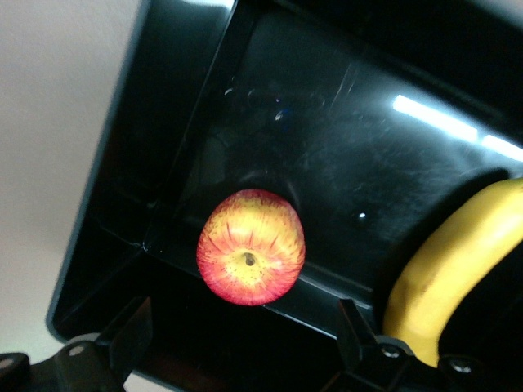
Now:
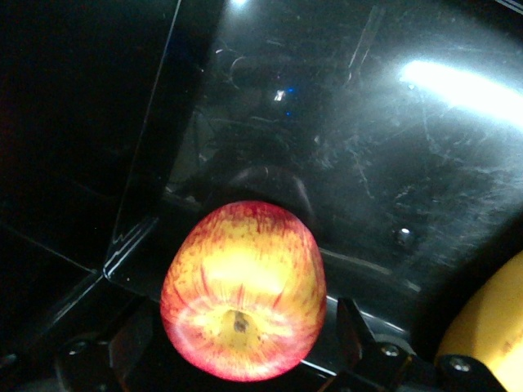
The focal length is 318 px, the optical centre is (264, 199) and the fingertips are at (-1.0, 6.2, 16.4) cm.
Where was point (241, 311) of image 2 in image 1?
[250, 251]
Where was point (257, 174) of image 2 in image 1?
[259, 173]
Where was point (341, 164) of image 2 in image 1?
[316, 167]
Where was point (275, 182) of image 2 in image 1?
[272, 179]
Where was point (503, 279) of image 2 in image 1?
[425, 246]
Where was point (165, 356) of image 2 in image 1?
[188, 302]
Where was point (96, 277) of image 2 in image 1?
[137, 248]
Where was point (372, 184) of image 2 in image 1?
[337, 181]
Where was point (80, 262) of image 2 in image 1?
[126, 239]
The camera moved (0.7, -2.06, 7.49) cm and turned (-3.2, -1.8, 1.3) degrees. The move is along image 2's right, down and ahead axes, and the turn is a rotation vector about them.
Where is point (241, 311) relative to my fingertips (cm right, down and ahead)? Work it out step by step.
Match in image 1: (250, 251)
Lens distortion: small
With the camera's turn undone = (250, 251) rotated by (3.2, 1.8, -1.3) degrees = (261, 233)
Parallax in y = 233 − 311 = -78 px
Pixels from centre = 233 − 199 = 34 px
Depth = (focal length × move down − pixels from centre × move ahead) / parallax = (318 × (-2.06) − 34 × 7.49) / (-78) = (-655.08 − 254.66) / (-78) = -909.74 / (-78) = 11.7 cm
Right of the camera = (x − centre x) × depth / focal length = (241 − 264) × 11.7 / 318 = -0.8 cm
Down from the camera = (y − centre y) × depth / focal length = (311 − 199) × 11.7 / 318 = 4.1 cm
From the fingertips = (right, down, depth) − fingertips = (-0.8, 4.1, 11.7) − (-1.0, 6.2, 16.4) = (0.2, -2.1, -4.7) cm
Is that point where the fingertips would close? no
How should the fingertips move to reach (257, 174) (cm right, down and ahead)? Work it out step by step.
Match in image 1: (259, 173)
Lens distortion: small
With the camera's turn undone = (259, 173) rotated by (3.2, 1.8, -1.3) degrees = (268, 155)
Parallax in y = 155 − 174 = -19 px
Pixels from centre = 155 − 199 = -44 px
Depth = (focal length × move down − pixels from centre × move ahead) / parallax = (318 × (-2.06) − (-44) × 7.49) / (-19) = (-655.08 − (-329.56)) / (-19) = -325.52 / (-19) = 17.1 cm
Right of the camera = (x − centre x) × depth / focal length = (257 − 264) × 17.1 / 318 = -0.4 cm
Down from the camera = (y − centre y) × depth / focal length = (174 − 199) × 17.1 / 318 = -1.3 cm
From the fingertips = (right, down, depth) − fingertips = (-0.4, -1.3, 17.1) − (-1.0, 6.2, 16.4) = (0.6, -7.5, 0.7) cm
Is that point where the fingertips would close? no
